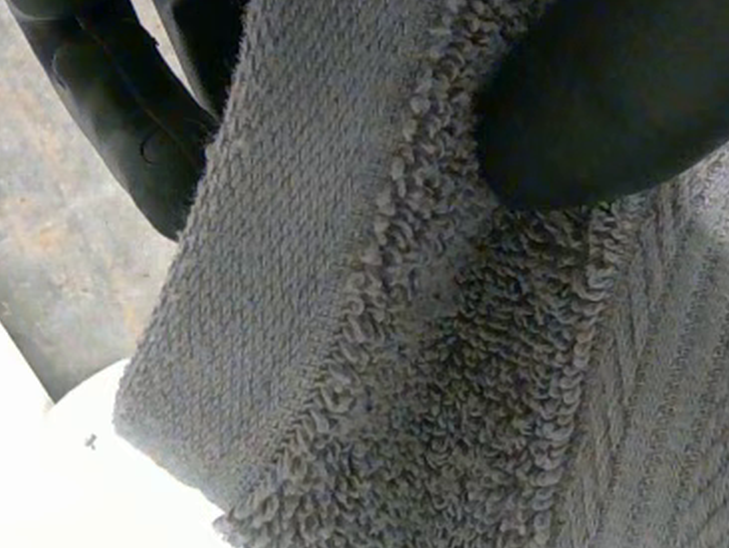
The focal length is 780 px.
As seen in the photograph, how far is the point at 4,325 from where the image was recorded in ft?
2.163

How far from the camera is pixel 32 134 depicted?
2.045 ft

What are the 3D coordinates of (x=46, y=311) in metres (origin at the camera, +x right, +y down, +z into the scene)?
(-0.260, 0.031, 0.664)

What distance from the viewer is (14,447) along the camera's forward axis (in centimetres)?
58.1

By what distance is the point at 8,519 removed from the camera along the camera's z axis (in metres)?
0.476

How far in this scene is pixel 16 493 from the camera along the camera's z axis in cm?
50.2

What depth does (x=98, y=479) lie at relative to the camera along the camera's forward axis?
0.472 meters

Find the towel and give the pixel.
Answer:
(385, 359)

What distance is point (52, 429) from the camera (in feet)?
1.924

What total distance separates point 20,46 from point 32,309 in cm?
21.0

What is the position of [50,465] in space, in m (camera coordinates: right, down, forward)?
(-0.201, 0.123, 0.523)

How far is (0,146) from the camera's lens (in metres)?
0.624
